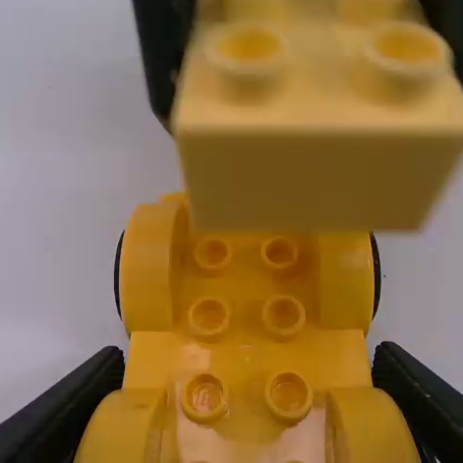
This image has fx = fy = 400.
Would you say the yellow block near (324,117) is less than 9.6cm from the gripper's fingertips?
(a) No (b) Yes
(b)
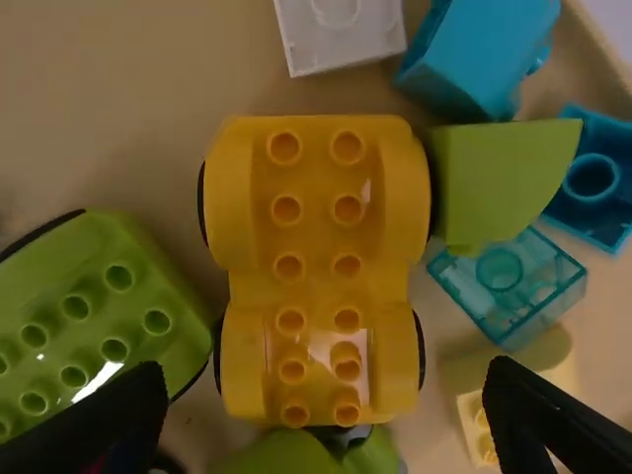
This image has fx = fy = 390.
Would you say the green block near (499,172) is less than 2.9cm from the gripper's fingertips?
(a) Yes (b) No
(b)
